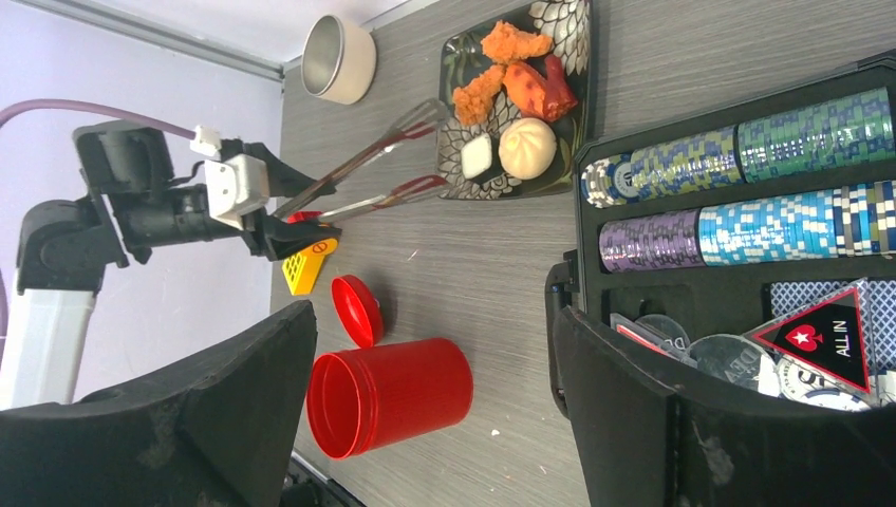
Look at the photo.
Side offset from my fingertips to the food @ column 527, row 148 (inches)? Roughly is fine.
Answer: 3 inches to the right
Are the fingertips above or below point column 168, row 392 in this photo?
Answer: Above
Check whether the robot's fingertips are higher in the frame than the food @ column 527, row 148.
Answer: No
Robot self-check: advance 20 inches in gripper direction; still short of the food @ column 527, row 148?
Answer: No
